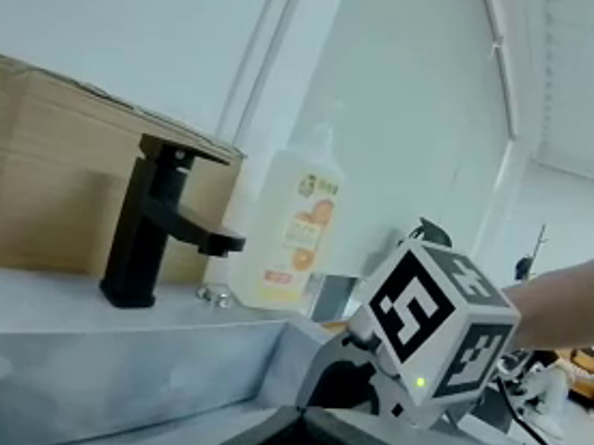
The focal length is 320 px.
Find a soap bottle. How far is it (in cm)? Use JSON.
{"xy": [295, 233], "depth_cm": 41.8}
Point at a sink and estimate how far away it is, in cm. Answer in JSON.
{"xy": [39, 370], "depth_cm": 21.4}
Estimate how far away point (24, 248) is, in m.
0.281
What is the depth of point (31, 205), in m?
0.275
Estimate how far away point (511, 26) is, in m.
1.948
